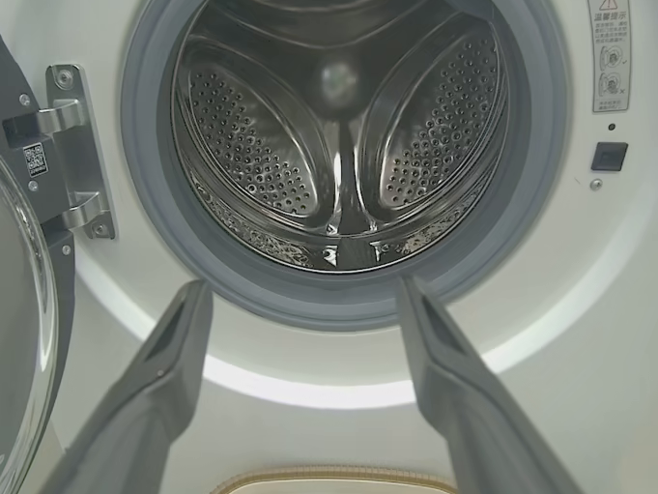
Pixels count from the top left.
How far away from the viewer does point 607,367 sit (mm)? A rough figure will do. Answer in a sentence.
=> From where the picture was taken, point 607,367 is about 406 mm away.
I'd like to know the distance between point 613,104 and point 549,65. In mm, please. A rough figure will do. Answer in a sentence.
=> distance from point 613,104 to point 549,65 is roughly 51 mm
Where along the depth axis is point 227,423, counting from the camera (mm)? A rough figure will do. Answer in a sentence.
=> From where the picture was taken, point 227,423 is about 452 mm away.
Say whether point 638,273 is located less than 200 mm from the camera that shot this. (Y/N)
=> N.
